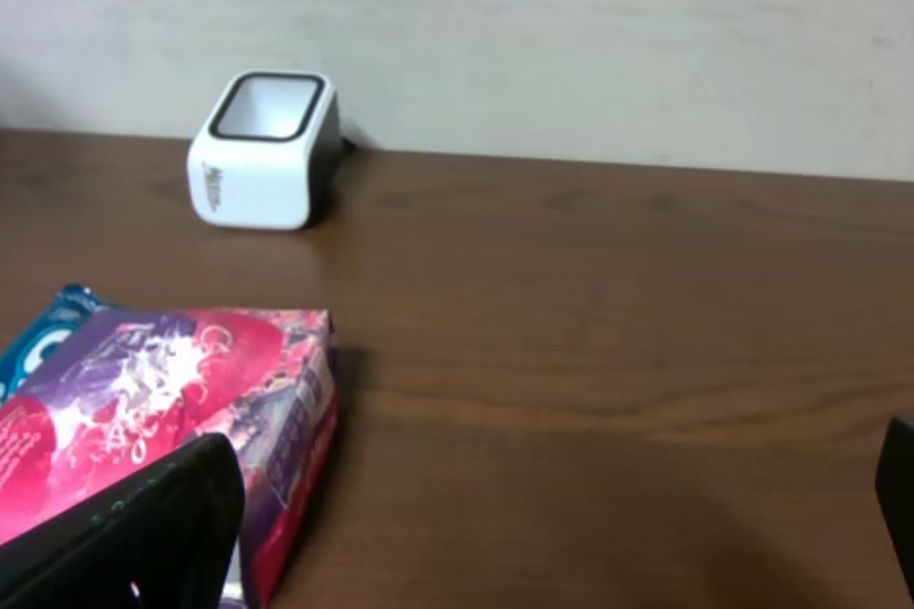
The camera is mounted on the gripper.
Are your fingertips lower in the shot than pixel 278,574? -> No.
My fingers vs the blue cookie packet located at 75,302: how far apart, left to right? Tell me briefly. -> Something like 25.4 centimeters to the left.
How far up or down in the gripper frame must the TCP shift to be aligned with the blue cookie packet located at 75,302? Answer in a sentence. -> It's 9.3 centimeters down in the gripper's frame.
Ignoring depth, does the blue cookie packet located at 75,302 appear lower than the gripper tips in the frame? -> No.
